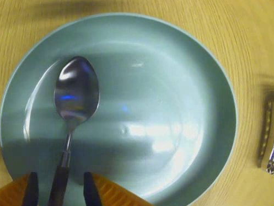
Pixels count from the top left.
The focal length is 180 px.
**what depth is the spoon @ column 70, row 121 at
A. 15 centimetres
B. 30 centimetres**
A. 15 centimetres

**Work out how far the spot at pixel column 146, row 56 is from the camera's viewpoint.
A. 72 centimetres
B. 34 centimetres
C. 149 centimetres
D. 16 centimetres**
D. 16 centimetres

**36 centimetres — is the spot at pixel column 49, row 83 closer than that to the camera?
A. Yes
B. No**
A. Yes

